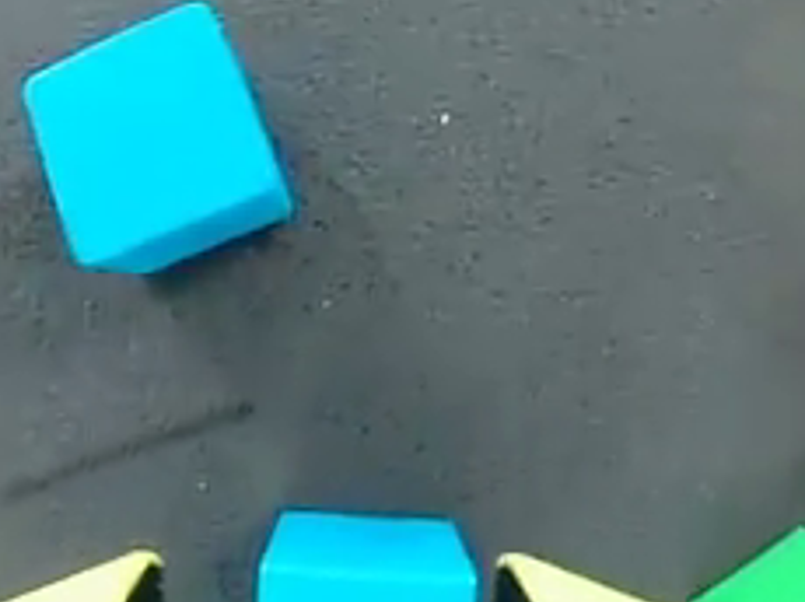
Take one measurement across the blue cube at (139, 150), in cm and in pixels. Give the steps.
Actual size: about 3.1 cm
Edge pixels: (51, 186), (253, 104)
Size in pixels = sqrt((253 - 51)^2 + (186 - 104)^2) = 218 px
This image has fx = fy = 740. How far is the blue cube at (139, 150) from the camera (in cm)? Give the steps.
Distance = focal length * actual size / size in pixels = 740 * 3.1 / 218 = 10.5 cm
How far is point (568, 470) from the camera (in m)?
0.124
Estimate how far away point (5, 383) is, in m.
0.129
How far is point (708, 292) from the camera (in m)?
0.123
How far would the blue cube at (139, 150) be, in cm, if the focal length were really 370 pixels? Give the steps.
Distance = focal length * actual size / size in pixels = 370 * 3.1 / 218 = 5.3 cm
